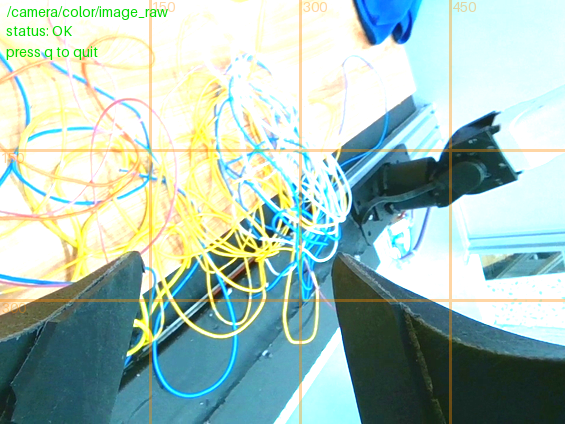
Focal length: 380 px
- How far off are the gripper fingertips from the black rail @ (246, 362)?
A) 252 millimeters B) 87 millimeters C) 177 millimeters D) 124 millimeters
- C
